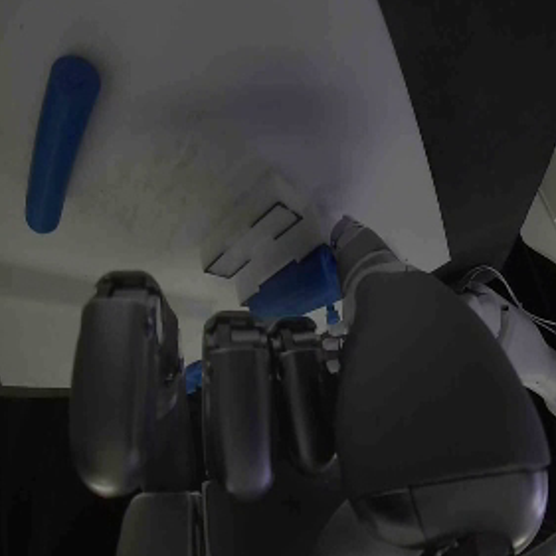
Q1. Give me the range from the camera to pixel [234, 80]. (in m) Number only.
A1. 0.079

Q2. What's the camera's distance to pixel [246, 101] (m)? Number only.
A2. 0.087

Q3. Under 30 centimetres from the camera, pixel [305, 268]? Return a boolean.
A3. True

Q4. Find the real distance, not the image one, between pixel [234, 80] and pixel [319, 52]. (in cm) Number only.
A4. 2.9

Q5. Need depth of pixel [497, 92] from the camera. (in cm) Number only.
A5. 9.9

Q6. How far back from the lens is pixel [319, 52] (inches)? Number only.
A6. 3.0

